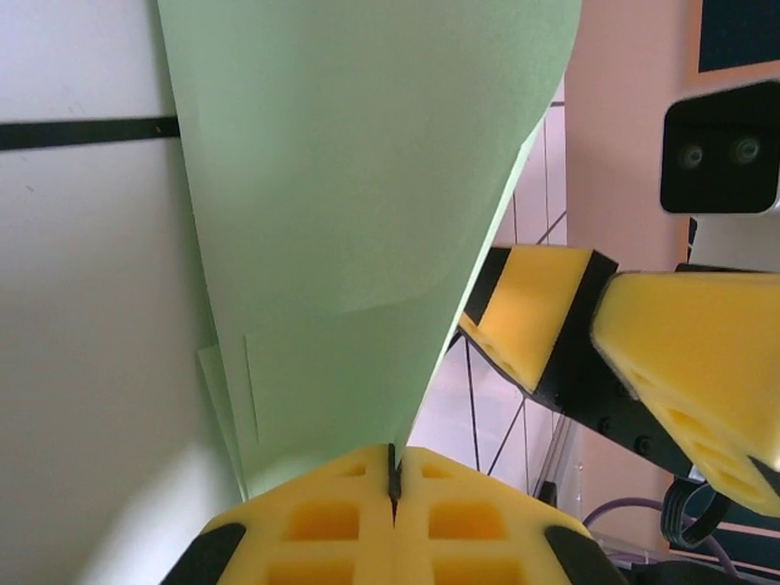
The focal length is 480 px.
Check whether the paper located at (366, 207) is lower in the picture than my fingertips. No.
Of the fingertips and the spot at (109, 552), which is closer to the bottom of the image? The spot at (109, 552).
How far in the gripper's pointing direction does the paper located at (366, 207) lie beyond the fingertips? 1.5 centimeters.
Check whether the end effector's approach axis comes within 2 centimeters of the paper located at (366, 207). No.
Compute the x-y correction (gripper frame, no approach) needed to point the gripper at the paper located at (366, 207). 0.5 centimeters left, then 4.8 centimeters up.
